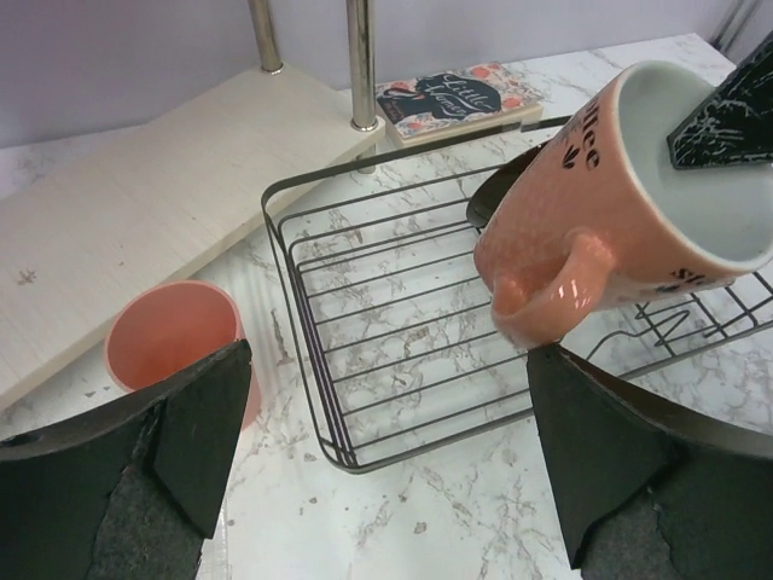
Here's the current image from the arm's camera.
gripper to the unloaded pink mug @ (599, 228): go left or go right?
right

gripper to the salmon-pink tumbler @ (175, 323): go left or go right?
left

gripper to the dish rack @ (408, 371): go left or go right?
right

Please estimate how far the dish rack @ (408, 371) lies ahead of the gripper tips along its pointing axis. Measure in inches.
6 in

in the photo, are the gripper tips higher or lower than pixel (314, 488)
higher

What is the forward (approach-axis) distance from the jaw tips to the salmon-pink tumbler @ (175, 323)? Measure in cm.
13 cm

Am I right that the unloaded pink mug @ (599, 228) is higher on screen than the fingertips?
yes

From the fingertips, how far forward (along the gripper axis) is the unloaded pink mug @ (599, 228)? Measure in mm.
16 mm

